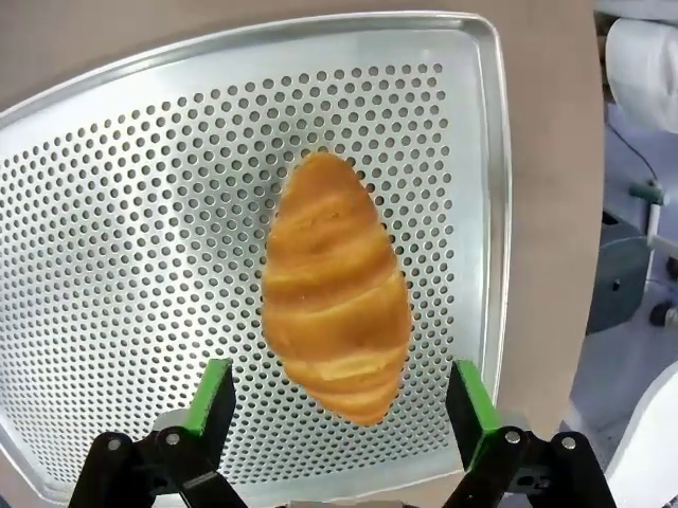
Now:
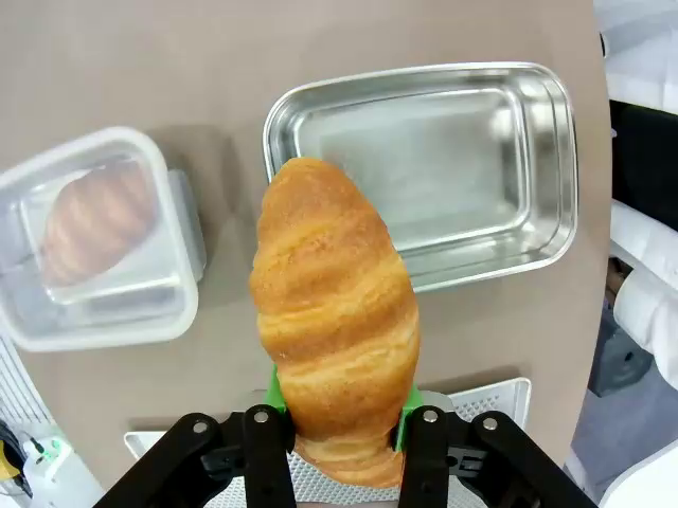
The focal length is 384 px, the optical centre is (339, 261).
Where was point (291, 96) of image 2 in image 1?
out of view
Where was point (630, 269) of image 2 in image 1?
[616, 12]
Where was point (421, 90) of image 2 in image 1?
out of view
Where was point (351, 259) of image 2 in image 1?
moved
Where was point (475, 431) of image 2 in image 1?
on the gripper
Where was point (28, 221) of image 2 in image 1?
out of view
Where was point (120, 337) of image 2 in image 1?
out of view
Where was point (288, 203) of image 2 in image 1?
moved
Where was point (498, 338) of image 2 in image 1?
out of view
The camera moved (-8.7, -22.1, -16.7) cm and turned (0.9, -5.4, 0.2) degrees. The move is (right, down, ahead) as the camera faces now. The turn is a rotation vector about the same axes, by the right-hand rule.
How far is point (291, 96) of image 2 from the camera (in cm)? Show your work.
Same point in image 1: out of view, so can't triangulate
Estimated depth ≈ 18.7 cm
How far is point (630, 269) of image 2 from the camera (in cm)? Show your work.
Same point in image 1: (616, 12)
Lens distortion: too large to triangulate
Estimated depth ≈ 36.3 cm
